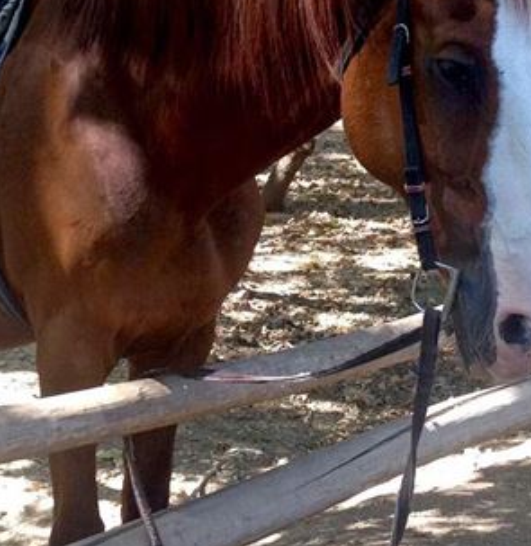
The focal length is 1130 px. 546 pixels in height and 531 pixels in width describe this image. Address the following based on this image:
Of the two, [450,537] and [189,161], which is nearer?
[189,161]

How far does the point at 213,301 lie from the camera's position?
2.75 metres

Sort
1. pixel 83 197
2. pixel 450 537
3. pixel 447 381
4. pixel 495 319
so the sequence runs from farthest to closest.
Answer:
pixel 447 381 > pixel 450 537 > pixel 83 197 > pixel 495 319

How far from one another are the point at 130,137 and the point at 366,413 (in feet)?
11.9

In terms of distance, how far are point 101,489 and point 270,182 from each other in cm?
436

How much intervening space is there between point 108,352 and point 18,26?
2.90 feet

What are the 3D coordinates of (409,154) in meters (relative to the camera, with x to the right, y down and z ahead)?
(0.28, -0.23, 2.21)

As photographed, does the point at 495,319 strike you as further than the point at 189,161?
No

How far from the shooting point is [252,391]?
2.76m

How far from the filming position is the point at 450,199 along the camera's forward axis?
218 cm

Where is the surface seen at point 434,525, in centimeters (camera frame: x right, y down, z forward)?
(64, 95, 443)

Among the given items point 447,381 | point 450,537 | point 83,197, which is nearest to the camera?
point 83,197

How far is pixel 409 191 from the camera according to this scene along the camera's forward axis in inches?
87.1

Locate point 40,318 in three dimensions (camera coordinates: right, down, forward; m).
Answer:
(-0.53, 0.11, 2.69)

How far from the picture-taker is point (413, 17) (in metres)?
2.24

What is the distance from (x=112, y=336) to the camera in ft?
8.64

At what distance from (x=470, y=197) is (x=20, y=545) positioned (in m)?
3.00

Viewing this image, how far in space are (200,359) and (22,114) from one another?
78 cm

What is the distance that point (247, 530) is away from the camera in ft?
9.41

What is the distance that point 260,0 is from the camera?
98.1 inches

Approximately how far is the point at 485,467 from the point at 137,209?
9.97ft

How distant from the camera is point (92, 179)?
8.34 feet

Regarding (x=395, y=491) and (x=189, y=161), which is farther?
(x=395, y=491)
